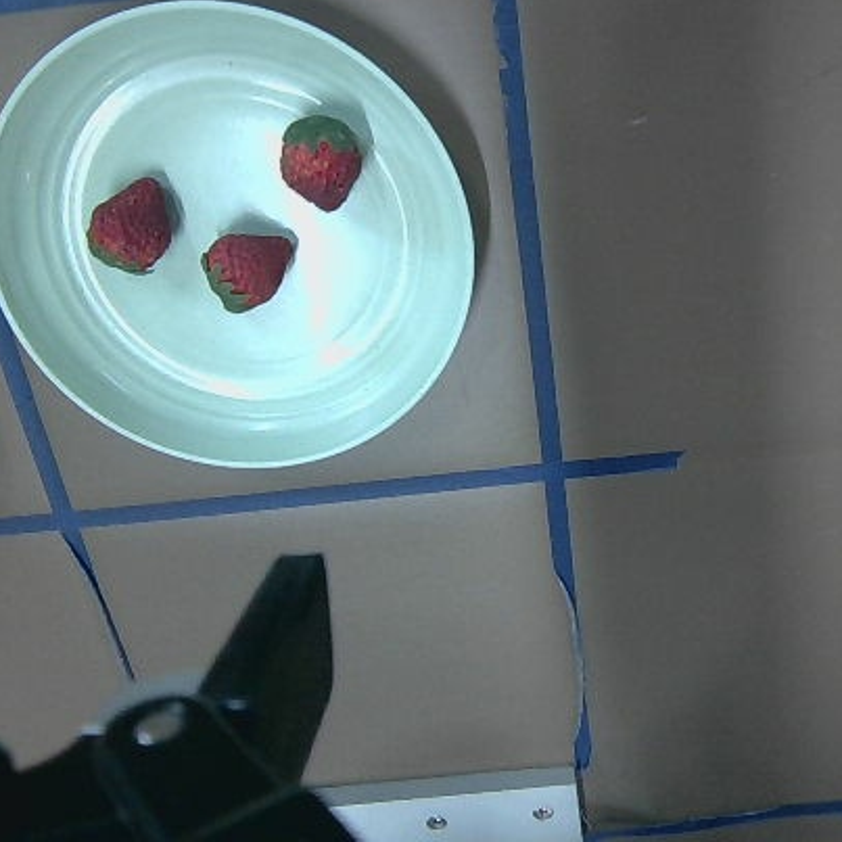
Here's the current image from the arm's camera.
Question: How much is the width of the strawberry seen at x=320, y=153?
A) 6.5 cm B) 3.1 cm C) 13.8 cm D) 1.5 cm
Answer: B)

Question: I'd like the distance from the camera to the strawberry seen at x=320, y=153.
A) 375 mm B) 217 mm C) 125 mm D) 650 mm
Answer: A)

